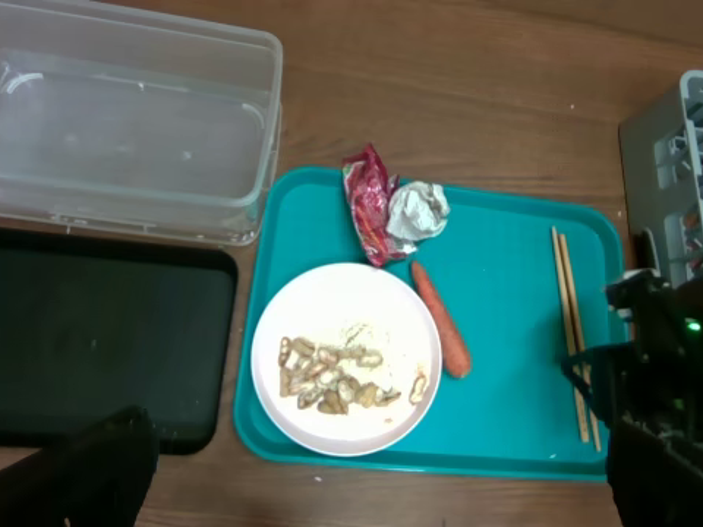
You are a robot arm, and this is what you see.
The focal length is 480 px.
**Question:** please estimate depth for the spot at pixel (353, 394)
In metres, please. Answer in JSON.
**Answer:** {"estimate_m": 0.462}

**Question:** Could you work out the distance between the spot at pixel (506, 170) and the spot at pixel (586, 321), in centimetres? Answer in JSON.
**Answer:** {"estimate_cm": 20.2}

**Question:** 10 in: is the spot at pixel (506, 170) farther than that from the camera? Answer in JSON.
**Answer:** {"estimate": true}

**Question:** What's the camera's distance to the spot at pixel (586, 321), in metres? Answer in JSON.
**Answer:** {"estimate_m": 0.522}

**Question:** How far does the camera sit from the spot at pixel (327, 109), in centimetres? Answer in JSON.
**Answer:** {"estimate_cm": 57.4}

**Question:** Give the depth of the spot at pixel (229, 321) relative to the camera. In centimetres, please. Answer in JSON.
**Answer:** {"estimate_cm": 48.7}

